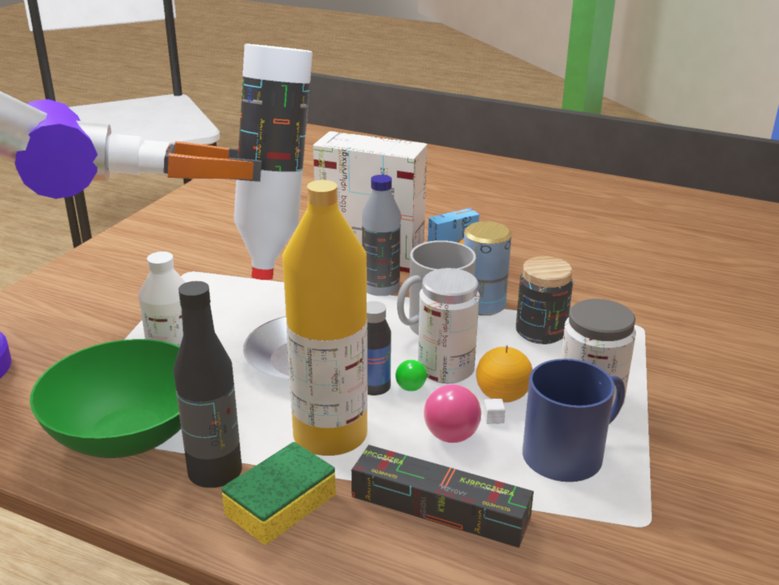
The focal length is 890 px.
Q1. I'm trying to tell which is farther from the camera, the cube at (494, 411) or the box at (443, 495). Reply in plain English.
A1. Between the cube at (494, 411) and the box at (443, 495), the greater distance from the camera belongs to the cube.

Q2. I'm trying to tell which is farther from the camera, the point at (226, 76) or the point at (458, 328). Reply in plain English.
A2. Between the point at (226, 76) and the point at (458, 328), the greater distance from the camera belongs to the point at (226, 76).

Q3. I'm trying to tell which is farther from the camera, the point at (544, 384) or the point at (642, 292). Reply in plain English.
A3. Between the point at (544, 384) and the point at (642, 292), the greater distance from the camera belongs to the point at (642, 292).

